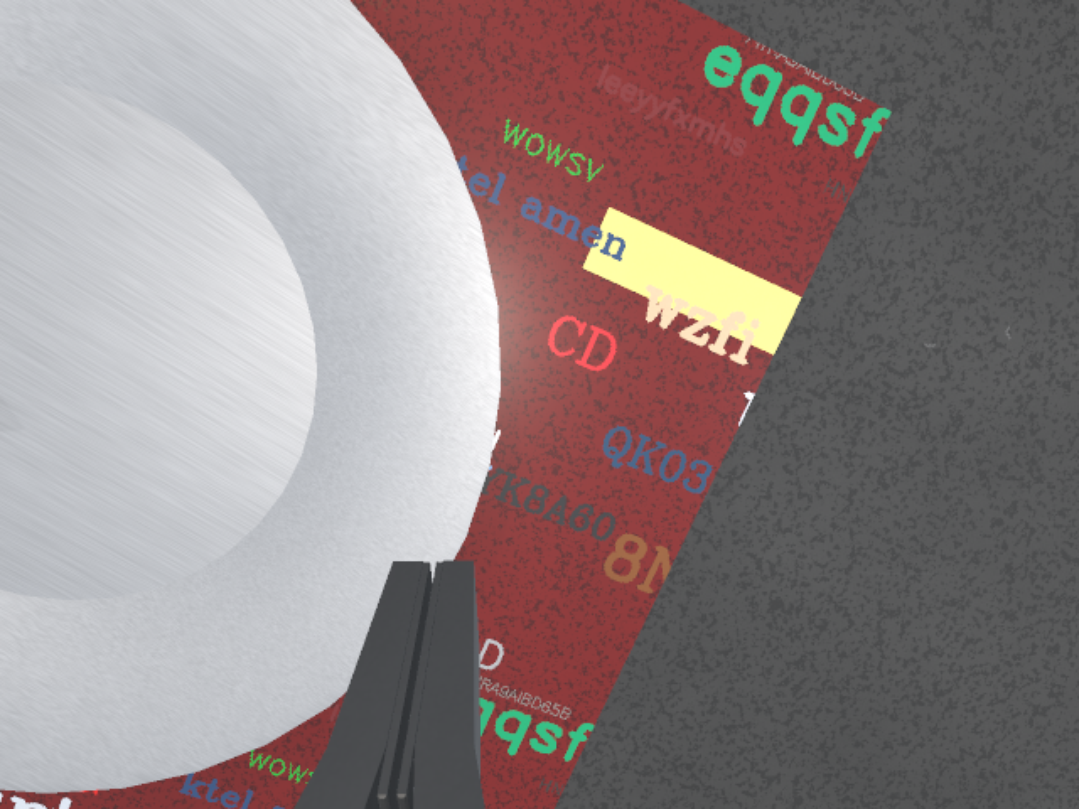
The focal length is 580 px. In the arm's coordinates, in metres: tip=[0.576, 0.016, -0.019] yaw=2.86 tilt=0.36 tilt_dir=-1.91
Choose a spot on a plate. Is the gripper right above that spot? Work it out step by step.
Plate: pixel (220, 373)
Spot straight below the gripper: (469, 476)
Offset right in the picture ≈ -0.076 m
Offset up in the picture ≈ 0.030 m
Picture right, in the arm's axes = (cos(yaw), sin(yaw)) = (cos(2.86), sin(2.86)) = (-0.961, 0.278)
Picture up, in the arm's axes = (-sin(yaw), cos(yaw)) = (-0.278, -0.961)
Move = offset right · picture right + offset up · picture up = -0.076 · (-0.961, 0.278) + 0.030 · (-0.278, -0.961) = (0.065, -0.050) m
New position = tip + move = (0.576, 0.016) + (0.065, -0.050) = (0.641, -0.034) m
Distance to move = √(0.065² + (-0.050)²) = 0.082 m
Lined up (within 0.02 m)? 0.082 ≥ 0.02, so no
